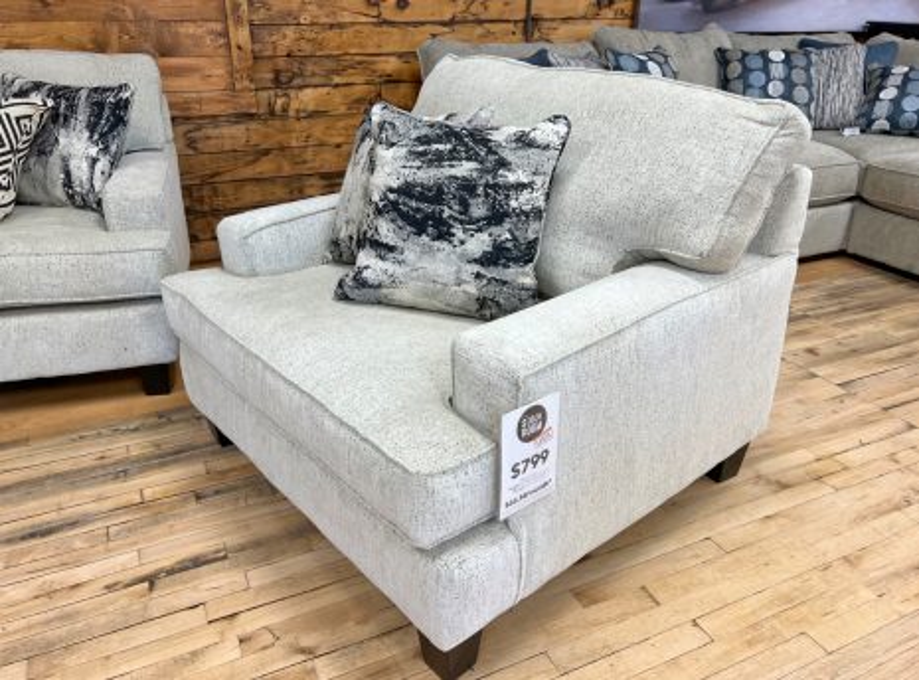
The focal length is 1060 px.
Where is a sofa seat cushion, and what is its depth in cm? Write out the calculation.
Location: (346, 388)
Edge pixels: (188, 273), (493, 507)
Span in pixels = √((493 − 188)² + (507 − 273)²) = 384 px
Real span ≈ 71.1 cm
Distance = focal length × real span / span in pixels = 1060 × 71.1 / 384 = 196.3 cm
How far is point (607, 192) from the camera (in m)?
2.116
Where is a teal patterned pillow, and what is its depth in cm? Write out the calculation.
Location: (769, 76)
Edge pixels: (718, 62), (813, 87)
Span in pixels = √((813 − 718)² + (87 − 62)²) = 98 px
Real span ≈ 36.9 cm
Distance = focal length × real span / span in pixels = 1060 × 36.9 / 98 = 399.1 cm
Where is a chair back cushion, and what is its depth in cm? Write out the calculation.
Location: (637, 161)
Edge pixels: (419, 101), (771, 200)
Span in pixels = √((771 − 419)² + (200 − 101)²) = 366 px
Real span ≈ 72.1 cm
Distance = focal length × real span / span in pixels = 1060 × 72.1 / 366 = 208.8 cm
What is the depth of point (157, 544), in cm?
227.2
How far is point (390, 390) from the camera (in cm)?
190.6
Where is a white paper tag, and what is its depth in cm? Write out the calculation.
Location: (528, 453)
Edge pixels: (508, 516), (542, 398)
Span in pixels = √((542 − 508)² + (516 − 398)²) = 123 px
Real span ≈ 20.7 cm
Distance = focal length × real span / span in pixels = 1060 × 20.7 / 123 = 178.4 cm
